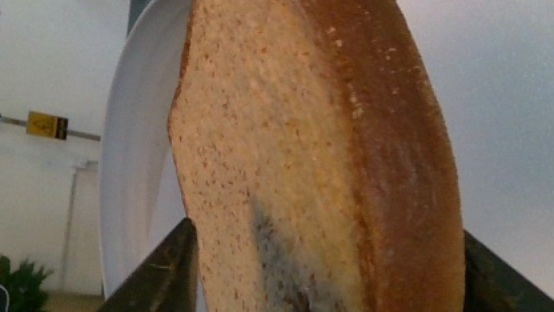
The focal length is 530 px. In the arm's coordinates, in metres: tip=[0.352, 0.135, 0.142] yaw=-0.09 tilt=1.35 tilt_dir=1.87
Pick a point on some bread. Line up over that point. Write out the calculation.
Bread: at (314, 162)
Going straight down, the gripper lands at: (313, 239)
Gap right in the image ≈ 0.021 m
Gap up in the image ≈ 0.002 m
Image right, in the arm's axes = (cos(yaw), sin(yaw)) = (cos(-0.09), sin(-0.09)) = (0.996, -0.090)
Image up, in the arm's axes = (-sin(yaw), cos(yaw)) = (0.090, 0.996)
Move = gap right · image right + gap up · image up = 0.021 · (0.996, -0.090) + 0.002 · (0.090, 0.996) = (0.021, 0.000) m
New position = tip + move = (0.352, 0.135) + (0.021, 0.000) = (0.373, 0.135) m
Length of the move = √(0.021² + 0.000²) = 0.021 m
Lined up before moving (within 0.02 m)? 0.021 ≥ 0.02, so no
